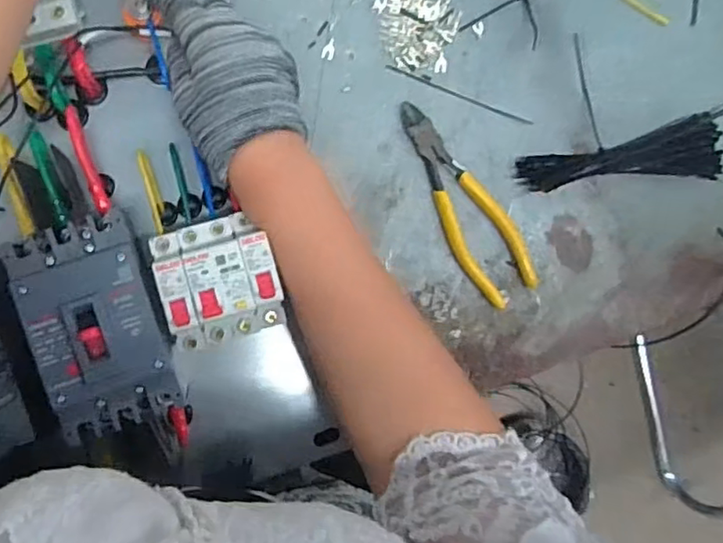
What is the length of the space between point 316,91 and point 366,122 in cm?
4.5

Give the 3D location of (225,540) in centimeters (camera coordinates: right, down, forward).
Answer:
(-5.5, 10.7, 23.9)

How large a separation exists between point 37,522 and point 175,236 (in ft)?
0.69

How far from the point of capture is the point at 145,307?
0.35 metres

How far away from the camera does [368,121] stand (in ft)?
1.52

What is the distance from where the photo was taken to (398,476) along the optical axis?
1.147 ft

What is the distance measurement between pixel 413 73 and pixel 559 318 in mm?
221

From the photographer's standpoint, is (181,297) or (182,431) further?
(182,431)

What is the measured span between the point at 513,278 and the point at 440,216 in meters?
0.07

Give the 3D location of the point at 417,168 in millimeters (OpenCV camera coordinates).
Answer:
(40, -79, 471)

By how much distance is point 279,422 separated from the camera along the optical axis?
44.9 cm

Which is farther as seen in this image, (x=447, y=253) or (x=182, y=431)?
(x=447, y=253)

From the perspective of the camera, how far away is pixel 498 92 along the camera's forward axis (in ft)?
1.59

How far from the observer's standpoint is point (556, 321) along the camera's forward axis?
19.68 inches

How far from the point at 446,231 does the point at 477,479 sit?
20.1 centimetres

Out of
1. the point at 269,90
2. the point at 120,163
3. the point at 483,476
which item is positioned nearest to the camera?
the point at 483,476

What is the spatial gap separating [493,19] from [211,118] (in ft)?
0.83

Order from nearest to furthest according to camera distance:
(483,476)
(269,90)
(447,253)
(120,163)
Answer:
(483,476) → (269,90) → (120,163) → (447,253)

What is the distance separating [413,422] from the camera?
1.159ft

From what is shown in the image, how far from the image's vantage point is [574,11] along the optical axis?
0.51 metres

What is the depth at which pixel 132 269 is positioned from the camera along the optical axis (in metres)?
0.34

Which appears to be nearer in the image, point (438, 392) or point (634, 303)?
point (438, 392)

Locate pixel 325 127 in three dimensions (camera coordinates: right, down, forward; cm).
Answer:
(-2.9, -11.0, 45.6)
